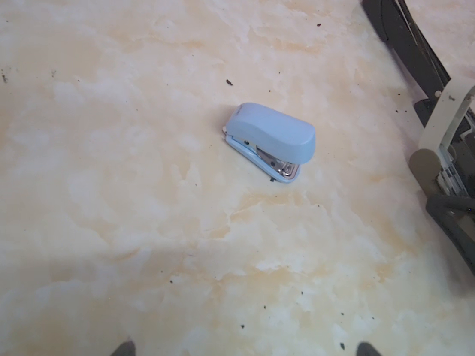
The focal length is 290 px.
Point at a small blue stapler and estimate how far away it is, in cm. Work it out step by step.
Location: (269, 137)
Edge pixels: (236, 108), (304, 162)
Size in pixels = sqrt((304 - 236)**2 + (162 - 108)**2) = 87 px
Real size ~ 5.6 cm
Distance from the camera = focal length * real size / size in pixels = 290 * 5.6 / 87 = 18.7 cm
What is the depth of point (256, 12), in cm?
26.9
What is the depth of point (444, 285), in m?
0.23
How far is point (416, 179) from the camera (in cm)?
25.9
